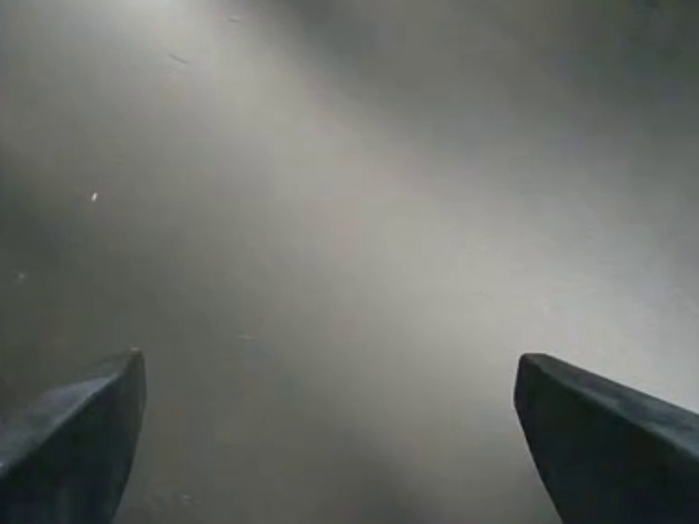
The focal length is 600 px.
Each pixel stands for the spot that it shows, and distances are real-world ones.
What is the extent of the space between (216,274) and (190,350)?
30 mm

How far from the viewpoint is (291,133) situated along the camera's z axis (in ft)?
0.76

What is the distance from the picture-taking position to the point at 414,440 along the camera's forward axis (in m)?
0.18

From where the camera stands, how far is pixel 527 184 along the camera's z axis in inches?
7.86

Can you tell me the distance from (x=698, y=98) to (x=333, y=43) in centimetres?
12.8

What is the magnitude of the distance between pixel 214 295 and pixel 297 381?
0.156 feet

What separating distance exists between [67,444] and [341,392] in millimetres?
129

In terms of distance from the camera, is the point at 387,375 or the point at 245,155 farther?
the point at 245,155

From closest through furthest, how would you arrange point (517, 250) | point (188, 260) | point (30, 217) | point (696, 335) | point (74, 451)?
point (74, 451), point (696, 335), point (517, 250), point (188, 260), point (30, 217)

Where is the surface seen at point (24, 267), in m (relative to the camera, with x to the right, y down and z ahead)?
(-0.146, 0.002, 0.250)

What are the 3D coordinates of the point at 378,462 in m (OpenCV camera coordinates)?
(0.008, 0.061, 0.183)

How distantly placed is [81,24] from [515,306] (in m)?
0.26

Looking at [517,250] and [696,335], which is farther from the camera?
[517,250]

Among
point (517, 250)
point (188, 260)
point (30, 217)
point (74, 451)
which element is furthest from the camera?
point (30, 217)

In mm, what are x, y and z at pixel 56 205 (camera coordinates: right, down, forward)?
(-134, -26, 257)

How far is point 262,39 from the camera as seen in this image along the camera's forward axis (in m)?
0.25

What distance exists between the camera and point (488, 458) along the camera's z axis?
0.17 metres

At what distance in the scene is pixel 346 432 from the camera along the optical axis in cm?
18.8

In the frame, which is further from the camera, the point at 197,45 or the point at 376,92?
the point at 197,45

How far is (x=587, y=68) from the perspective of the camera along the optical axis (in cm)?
20.7

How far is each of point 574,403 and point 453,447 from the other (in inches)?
3.63

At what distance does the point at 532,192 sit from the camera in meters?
0.20

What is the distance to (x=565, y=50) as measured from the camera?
21.2 cm
